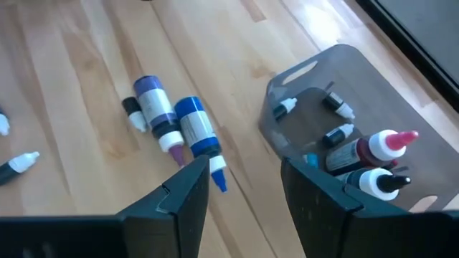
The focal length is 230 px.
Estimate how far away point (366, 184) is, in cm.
20.5
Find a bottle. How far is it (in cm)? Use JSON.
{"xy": [370, 151], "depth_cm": 22.7}
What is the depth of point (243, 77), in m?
0.348
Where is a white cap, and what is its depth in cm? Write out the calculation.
Pixel: (171, 140)
Opposite edges: (160, 145), (181, 136)
Apparent span = sqrt((181 - 160)^2 + (145 - 136)^2) = 23 px
Actual span: about 2.7 cm
Depth = focal length * actual span / apparent span = 230 * 2.7 / 23 = 27.0 cm
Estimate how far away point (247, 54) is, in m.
0.364
